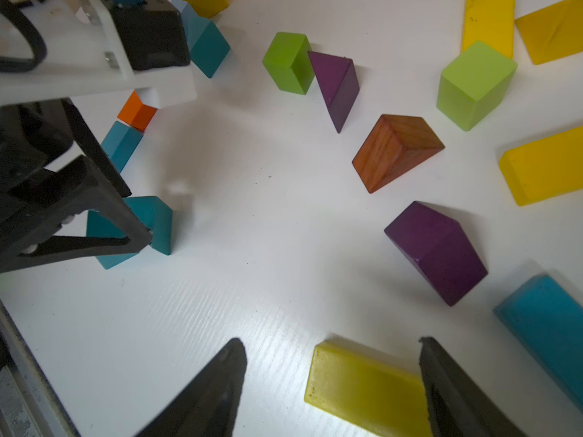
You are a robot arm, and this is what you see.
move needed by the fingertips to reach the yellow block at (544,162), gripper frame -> It's 4.7 in right, 2.0 in up and 2.9 in forward.
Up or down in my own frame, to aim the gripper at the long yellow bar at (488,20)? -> In gripper coordinates, the vertical direction toward the long yellow bar at (488,20) is up.
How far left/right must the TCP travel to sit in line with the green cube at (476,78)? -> For the green cube at (476,78): 3.4 in right.
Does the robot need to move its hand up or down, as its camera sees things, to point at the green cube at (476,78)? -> Camera frame says up.
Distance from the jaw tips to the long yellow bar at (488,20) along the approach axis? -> That'd be 5.8 in.
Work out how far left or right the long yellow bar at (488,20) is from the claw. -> Just about 4.3 in right.
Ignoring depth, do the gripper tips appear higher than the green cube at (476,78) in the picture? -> No.
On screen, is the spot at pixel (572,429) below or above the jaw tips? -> In the frame, the spot at pixel (572,429) is below the jaw tips.
